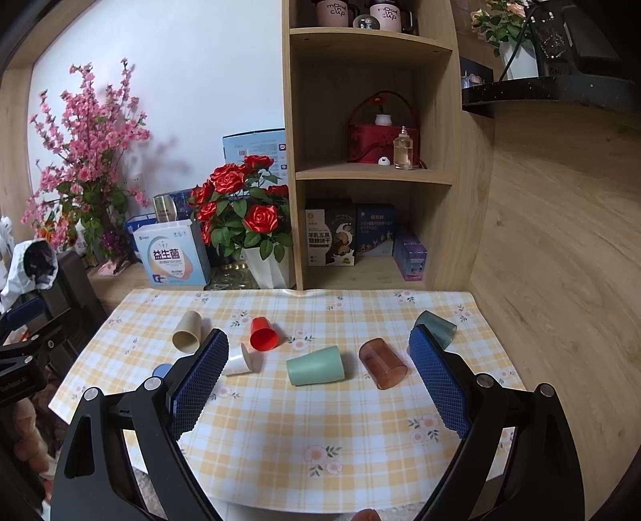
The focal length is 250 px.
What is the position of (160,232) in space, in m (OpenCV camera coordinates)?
(-0.543, -0.119, 0.739)

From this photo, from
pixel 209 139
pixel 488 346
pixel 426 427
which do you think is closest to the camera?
pixel 426 427

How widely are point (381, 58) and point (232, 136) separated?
576mm

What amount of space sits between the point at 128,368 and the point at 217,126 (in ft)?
2.944

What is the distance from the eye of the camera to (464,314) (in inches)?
24.20

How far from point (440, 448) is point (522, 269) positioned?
430mm

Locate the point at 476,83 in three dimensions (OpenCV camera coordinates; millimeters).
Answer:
(375, -428, 366)

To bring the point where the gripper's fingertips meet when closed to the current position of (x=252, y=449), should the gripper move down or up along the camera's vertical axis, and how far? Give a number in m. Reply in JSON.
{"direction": "down", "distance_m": 0.281}

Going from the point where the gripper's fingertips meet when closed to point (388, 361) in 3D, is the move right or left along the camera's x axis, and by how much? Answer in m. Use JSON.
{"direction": "right", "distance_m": 0.134}

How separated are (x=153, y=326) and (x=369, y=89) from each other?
106.2cm

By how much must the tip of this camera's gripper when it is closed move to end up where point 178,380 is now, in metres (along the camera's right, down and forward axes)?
(-0.051, 0.004, -0.057)

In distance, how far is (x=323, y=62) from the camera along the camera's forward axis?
624 mm

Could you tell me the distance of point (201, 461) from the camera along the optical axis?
297mm

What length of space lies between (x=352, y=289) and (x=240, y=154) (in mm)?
614

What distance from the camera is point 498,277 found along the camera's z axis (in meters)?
0.531

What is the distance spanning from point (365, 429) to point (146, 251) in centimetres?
90.1

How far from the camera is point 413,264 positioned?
31.03 inches

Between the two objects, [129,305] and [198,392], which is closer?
[198,392]

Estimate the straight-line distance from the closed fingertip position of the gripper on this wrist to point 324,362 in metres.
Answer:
0.345

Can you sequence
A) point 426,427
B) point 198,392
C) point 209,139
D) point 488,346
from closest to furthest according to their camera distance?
1. point 198,392
2. point 426,427
3. point 488,346
4. point 209,139

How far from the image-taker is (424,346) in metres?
0.096

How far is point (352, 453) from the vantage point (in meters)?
0.327

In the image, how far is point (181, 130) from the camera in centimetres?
81.8

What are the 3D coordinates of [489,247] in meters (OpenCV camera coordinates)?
(0.491, -0.053, 0.577)

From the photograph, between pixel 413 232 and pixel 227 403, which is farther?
pixel 413 232

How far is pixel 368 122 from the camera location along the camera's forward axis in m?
0.740

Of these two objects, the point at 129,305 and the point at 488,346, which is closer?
the point at 488,346
